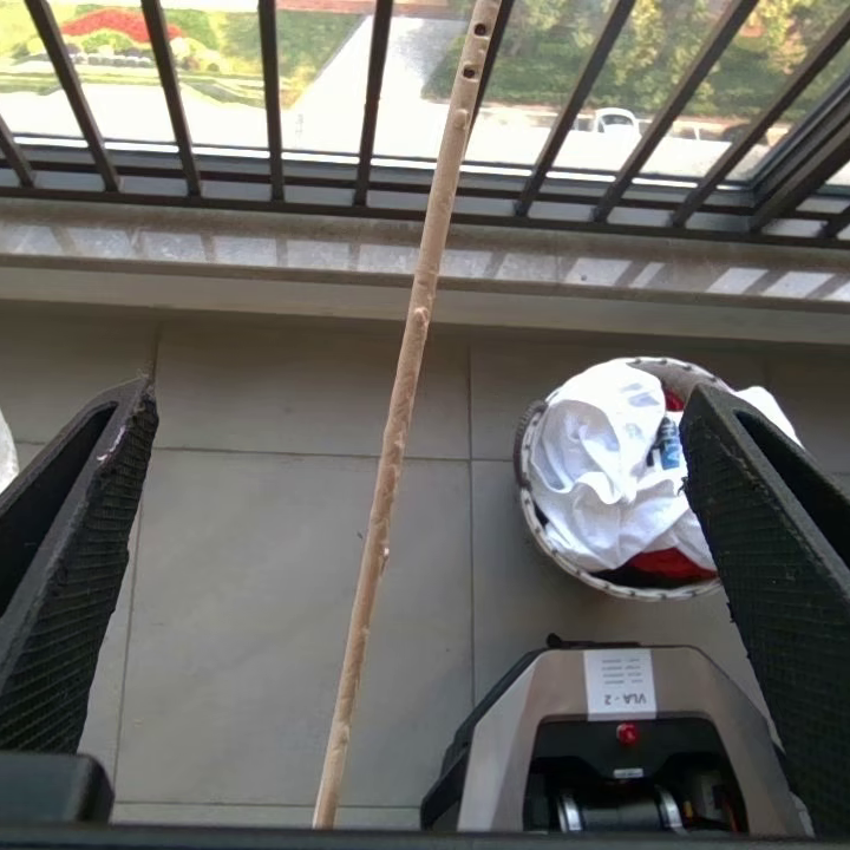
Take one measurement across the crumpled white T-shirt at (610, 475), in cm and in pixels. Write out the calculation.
Real span ≈ 26.2 cm
Edges: (587, 370), (629, 559)
Span in the image = sqrt((629 - 587)^2 + (559 - 370)^2) = 194 px
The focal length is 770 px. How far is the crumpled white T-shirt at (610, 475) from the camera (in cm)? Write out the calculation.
Depth = focal length * real span / span in the image = 770 * 26.2 / 194 = 104.0 cm
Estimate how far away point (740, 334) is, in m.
1.419
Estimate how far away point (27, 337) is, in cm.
140.0
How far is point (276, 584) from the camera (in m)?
1.341
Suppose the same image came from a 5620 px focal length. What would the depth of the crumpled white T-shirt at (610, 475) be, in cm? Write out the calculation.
Depth = focal length * real span / span in the image = 5620 * 26.2 / 194 = 759.0 cm
